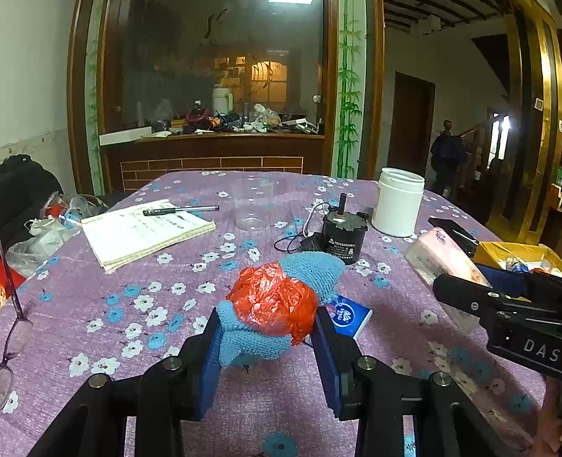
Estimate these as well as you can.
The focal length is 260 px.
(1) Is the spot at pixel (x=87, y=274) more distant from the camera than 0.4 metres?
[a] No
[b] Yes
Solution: a
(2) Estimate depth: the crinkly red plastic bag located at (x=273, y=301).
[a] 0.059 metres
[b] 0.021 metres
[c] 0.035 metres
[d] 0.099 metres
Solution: d
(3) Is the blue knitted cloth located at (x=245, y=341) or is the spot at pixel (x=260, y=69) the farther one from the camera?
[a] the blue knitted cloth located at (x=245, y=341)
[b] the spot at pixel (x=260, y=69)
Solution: b
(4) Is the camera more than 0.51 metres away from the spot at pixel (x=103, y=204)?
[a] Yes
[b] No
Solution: a
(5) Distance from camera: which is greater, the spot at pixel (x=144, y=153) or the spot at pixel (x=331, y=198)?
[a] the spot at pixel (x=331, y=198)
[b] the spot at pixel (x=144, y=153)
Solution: b
